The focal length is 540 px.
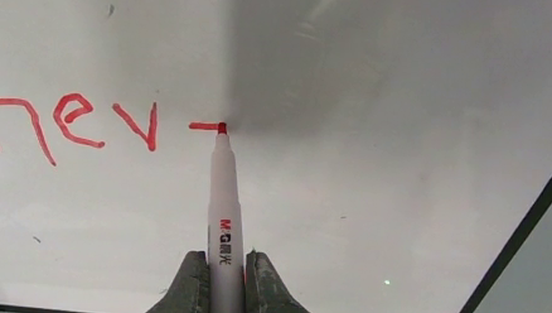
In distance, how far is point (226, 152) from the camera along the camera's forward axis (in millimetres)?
186

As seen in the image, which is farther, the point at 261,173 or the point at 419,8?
the point at 261,173

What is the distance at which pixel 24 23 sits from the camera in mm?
163

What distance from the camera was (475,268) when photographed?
0.777 ft

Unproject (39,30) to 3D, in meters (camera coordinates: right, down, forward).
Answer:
(-0.073, -0.039, 0.165)

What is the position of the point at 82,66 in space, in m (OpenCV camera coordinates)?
(-0.063, -0.029, 0.173)

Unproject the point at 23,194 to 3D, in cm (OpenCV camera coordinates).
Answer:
(-10.3, 1.5, 21.1)

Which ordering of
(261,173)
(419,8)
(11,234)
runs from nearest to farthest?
1. (419,8)
2. (261,173)
3. (11,234)

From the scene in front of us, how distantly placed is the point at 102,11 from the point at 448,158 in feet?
0.411

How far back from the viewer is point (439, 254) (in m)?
0.231

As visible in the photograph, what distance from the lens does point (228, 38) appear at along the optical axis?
0.546 feet

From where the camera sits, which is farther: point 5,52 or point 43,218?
point 43,218

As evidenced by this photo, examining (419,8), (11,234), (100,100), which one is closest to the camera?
(419,8)

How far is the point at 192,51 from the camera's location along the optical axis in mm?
169

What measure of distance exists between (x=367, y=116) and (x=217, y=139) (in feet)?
0.169

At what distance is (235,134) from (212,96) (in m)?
0.017

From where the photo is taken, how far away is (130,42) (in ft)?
0.549

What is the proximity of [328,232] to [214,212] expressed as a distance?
8.3 centimetres

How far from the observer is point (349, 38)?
16.6 centimetres

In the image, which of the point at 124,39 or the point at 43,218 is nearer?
the point at 124,39

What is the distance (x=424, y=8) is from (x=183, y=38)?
0.070 m

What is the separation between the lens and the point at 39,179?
0.675 feet

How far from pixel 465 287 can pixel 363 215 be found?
6.8 cm
